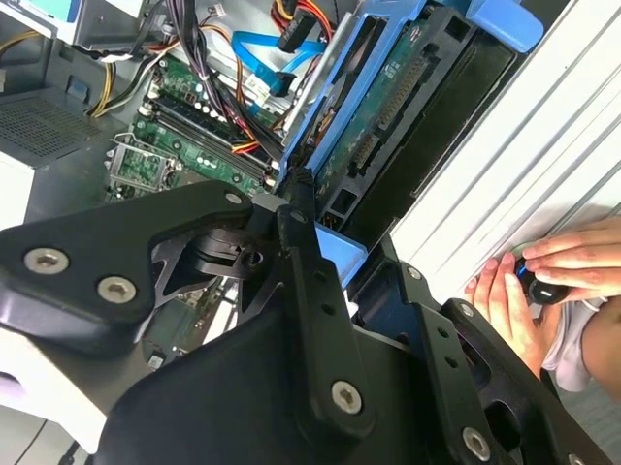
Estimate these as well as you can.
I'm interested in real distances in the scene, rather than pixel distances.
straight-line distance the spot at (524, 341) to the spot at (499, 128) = 251 millimetres.
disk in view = True.
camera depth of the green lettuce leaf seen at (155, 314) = Not in view.
